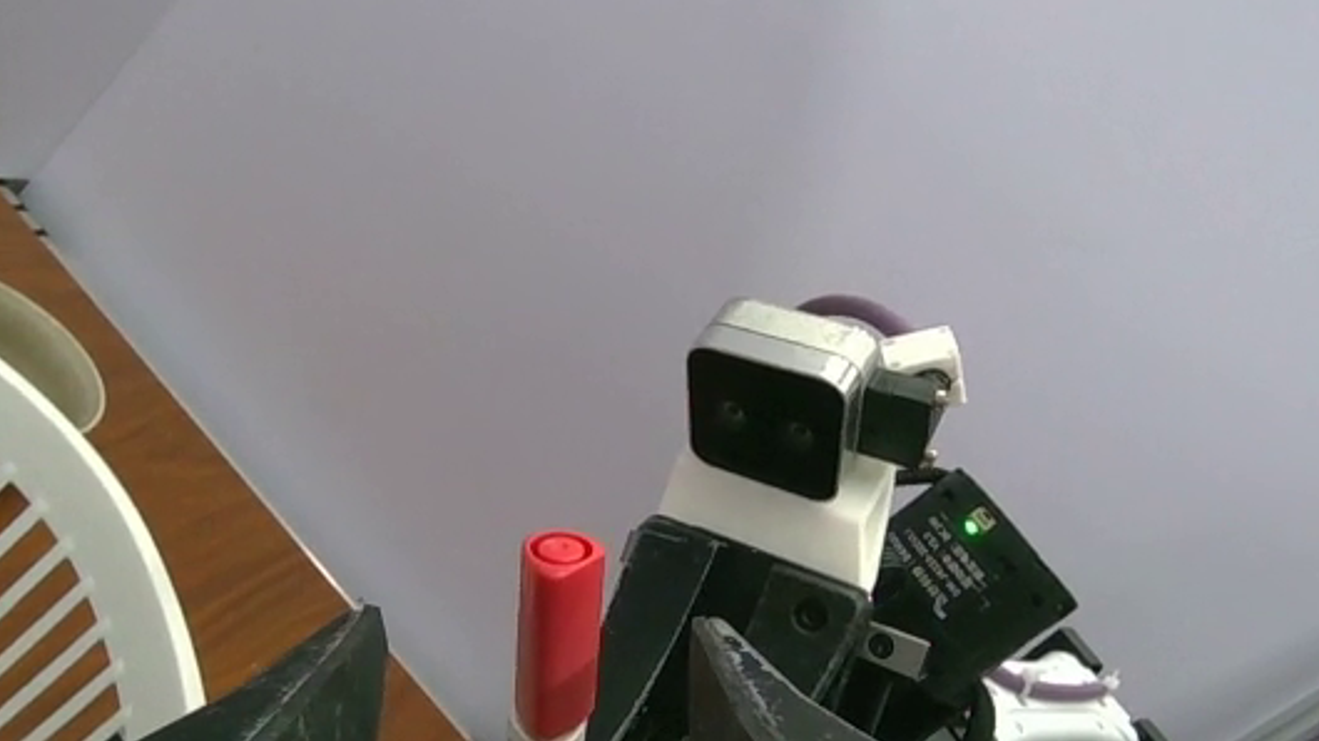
Operator: Suppose the picture is shown in a mirror. Does the white basket seen at (26, 642) then appear on the left?
Robot: No.
Operator: To find the white basket seen at (26, 642) in a copy of this photo flipped top-to-bottom, should you look on the right or left?
Robot: Left.
